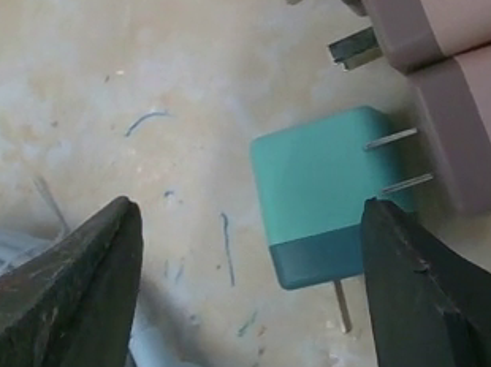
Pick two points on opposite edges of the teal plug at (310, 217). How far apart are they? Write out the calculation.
Physical size ≈ 5.6 cm
Edges: (277, 280), (369, 108)
Size in the image = √((369 - 277)² + (280 - 108)²) = 195 px
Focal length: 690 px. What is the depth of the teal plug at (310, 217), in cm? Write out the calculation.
Depth = focal length × physical size / size in the image = 690 × 5.6 / 195 = 19.8 cm
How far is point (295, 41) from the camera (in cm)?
22.7
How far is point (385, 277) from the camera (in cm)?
12.1
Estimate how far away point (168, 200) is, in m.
0.241
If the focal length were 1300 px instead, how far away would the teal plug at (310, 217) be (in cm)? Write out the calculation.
Depth = focal length × physical size / size in the image = 1300 × 5.6 / 195 = 37.3 cm
